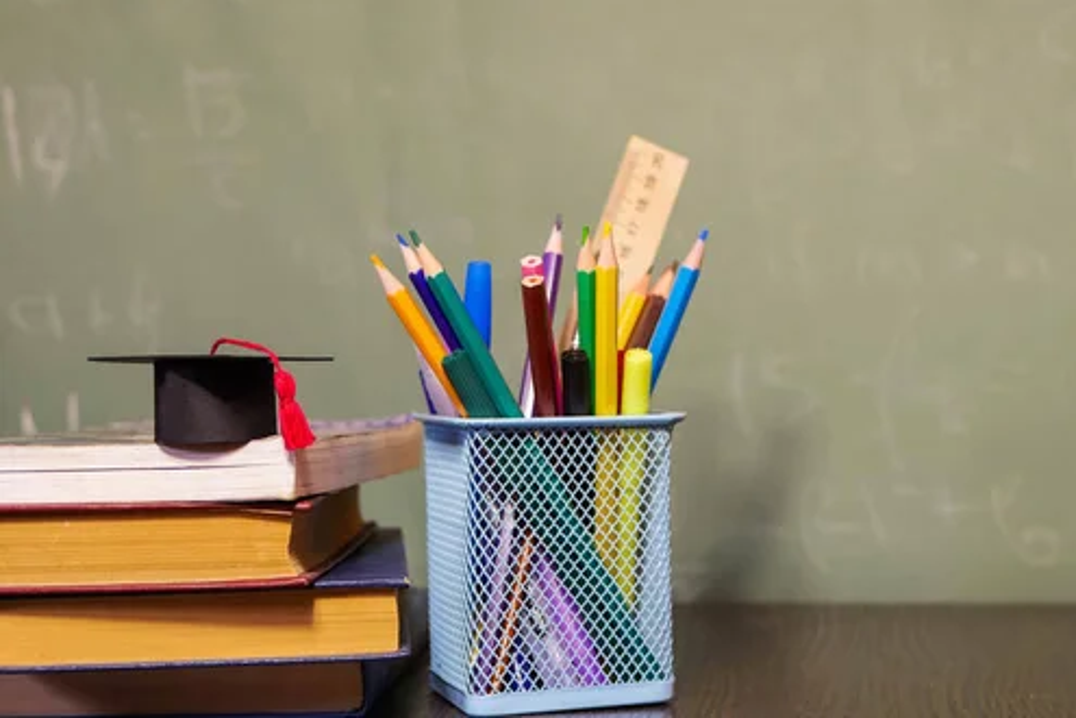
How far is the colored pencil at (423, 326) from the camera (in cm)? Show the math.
Edge pixels: (374, 254), (445, 414)
True size parallel to the image plane ≈ 8.3 cm
Size in the image = √((445 − 374)² + (414 − 254)²) = 175 px
Focal length ≈ 1130 px
Depth = focal length × true size ÷ size in the image = 1130 × 8.3 ÷ 175 = 53.6 cm
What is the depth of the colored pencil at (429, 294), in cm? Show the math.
Edge pixels: (396, 234), (453, 351)
True size parallel to the image plane ≈ 6.1 cm
Size in the image = √((453 − 396)² + (351 − 234)²) = 130 px
Depth = focal length × true size ÷ size in the image = 1130 × 6.1 ÷ 130 = 53.0 cm
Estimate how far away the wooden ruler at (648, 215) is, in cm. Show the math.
Edge pixels: (673, 150), (621, 296)
True size parallel to the image plane ≈ 8.2 cm
Size in the image = √((673 − 621)² + (296 − 150)²) = 155 px
Depth = focal length × true size ÷ size in the image = 1130 × 8.2 ÷ 155 = 59.8 cm
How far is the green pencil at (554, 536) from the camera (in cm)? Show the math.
Edge pixels: (551, 409), (551, 707)
True size parallel to the image plane ≈ 13.5 cm
Size in the image = 707 − 409 = 298 px
Depth = focal length × true size ÷ size in the image = 1130 × 13.5 ÷ 298 = 51.2 cm
